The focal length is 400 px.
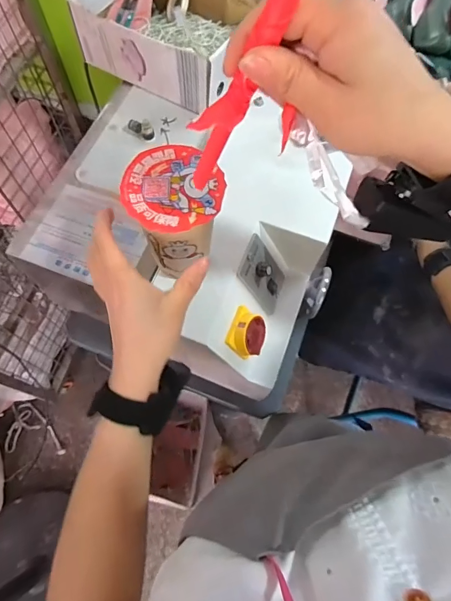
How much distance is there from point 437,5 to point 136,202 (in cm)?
124.1

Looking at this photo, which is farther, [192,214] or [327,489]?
[192,214]

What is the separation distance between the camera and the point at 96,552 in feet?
0.979

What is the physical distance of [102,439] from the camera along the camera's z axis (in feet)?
1.028

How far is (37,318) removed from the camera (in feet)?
3.409

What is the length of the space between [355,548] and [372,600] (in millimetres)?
28

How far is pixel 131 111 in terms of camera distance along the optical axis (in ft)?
1.839

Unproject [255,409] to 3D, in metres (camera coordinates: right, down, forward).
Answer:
(0.054, 0.195, 0.723)

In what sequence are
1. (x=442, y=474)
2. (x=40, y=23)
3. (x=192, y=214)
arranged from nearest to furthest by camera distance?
(x=442, y=474), (x=192, y=214), (x=40, y=23)

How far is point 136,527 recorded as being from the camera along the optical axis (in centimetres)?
32.7

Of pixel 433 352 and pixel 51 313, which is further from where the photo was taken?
pixel 51 313

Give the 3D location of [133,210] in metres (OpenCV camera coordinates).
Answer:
(-0.077, -0.076, 0.326)

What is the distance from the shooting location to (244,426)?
1345mm

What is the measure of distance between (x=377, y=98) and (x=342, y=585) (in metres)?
0.250

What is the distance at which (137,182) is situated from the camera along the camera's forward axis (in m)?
0.336

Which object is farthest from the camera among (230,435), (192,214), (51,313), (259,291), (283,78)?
(230,435)

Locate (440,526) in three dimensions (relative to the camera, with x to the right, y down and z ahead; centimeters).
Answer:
(11.9, 12.5, 22.8)

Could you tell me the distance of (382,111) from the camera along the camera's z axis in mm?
186

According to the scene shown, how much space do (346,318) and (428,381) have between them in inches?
7.02

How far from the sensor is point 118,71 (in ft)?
1.862

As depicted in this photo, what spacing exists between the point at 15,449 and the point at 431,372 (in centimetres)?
122.8

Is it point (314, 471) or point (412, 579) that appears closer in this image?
point (412, 579)

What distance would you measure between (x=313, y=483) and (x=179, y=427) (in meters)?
1.037
